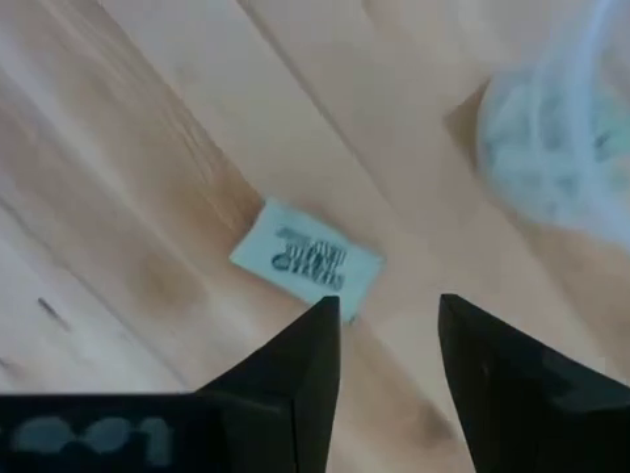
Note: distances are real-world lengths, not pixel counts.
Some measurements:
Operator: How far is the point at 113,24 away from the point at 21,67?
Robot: Roughly 1.5 in.
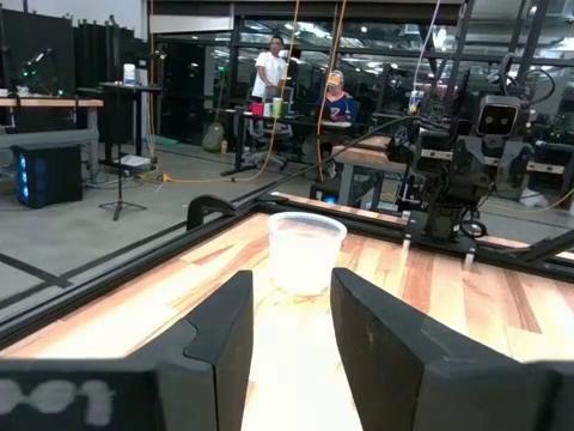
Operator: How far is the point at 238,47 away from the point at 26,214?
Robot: Roughly 122.1 in.
